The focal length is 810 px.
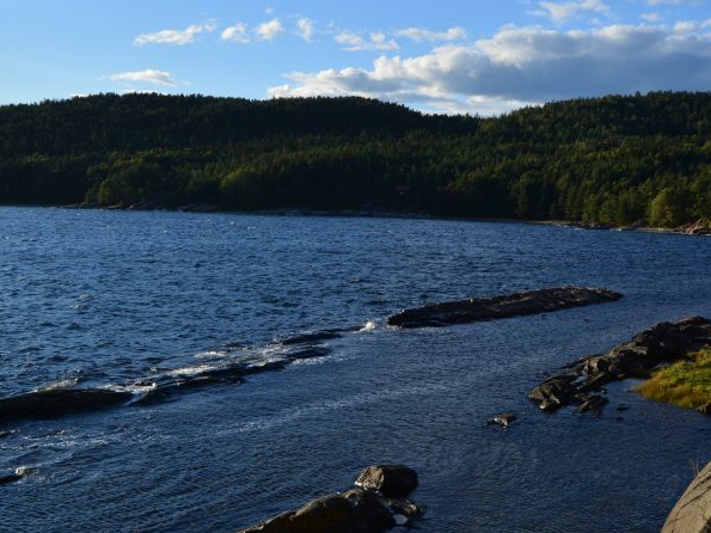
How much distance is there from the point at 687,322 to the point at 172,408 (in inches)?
1569

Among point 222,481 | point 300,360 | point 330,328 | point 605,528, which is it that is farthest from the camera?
point 330,328

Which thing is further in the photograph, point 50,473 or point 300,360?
point 300,360

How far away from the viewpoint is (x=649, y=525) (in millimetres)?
25371

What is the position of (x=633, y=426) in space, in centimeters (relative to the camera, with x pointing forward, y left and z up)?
(3650, -1284, -736)

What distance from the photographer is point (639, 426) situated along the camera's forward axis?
36450 mm

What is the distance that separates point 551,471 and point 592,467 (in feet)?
5.48

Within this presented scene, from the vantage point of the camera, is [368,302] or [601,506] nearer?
[601,506]

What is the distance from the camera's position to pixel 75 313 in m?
69.1

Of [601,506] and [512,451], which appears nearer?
[601,506]

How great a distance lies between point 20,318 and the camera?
66.6 metres

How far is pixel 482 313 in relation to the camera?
69.4 meters

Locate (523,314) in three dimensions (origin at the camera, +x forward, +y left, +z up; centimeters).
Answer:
(7078, -1496, -429)

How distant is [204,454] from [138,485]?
3648 millimetres

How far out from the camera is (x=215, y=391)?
1728 inches

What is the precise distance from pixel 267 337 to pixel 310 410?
2083 cm

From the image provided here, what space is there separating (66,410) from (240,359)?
1385 cm

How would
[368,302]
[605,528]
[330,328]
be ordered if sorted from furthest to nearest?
1. [368,302]
2. [330,328]
3. [605,528]

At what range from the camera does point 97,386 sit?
147 ft

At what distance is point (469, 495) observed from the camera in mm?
28752

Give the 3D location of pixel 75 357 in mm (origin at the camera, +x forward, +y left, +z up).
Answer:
(52376, 17439, -5725)

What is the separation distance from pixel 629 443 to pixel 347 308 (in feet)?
137

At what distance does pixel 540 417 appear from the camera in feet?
125
